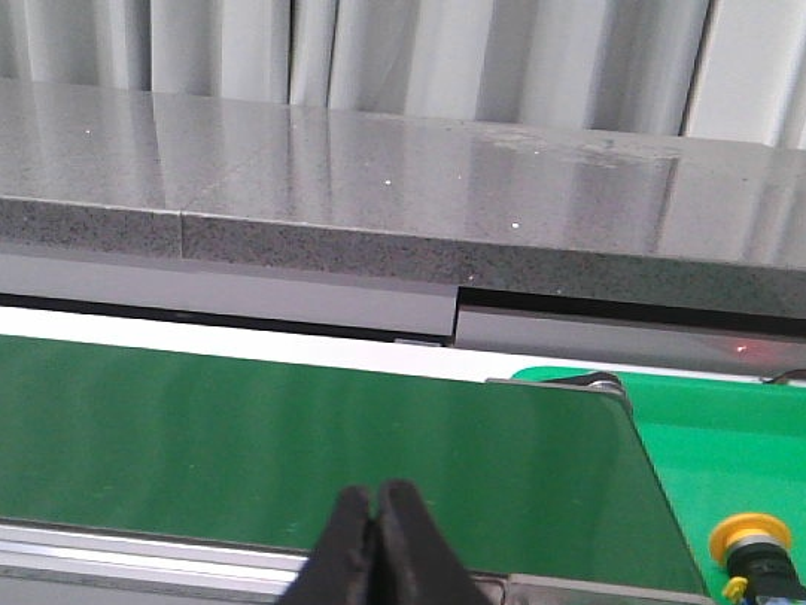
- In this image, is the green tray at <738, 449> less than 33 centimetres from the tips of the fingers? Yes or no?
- No
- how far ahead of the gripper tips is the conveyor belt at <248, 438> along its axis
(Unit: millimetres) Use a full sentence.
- The gripper's remaining advance to be level with the conveyor belt at <248, 438> is 198 millimetres.
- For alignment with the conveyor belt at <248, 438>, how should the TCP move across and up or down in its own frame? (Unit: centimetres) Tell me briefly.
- Shift 6.1 centimetres left and 8.7 centimetres down.
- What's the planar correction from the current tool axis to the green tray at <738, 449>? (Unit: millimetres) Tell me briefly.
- The gripper should go 225 millimetres right and 154 millimetres down.
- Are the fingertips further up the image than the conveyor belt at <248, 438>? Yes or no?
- No.
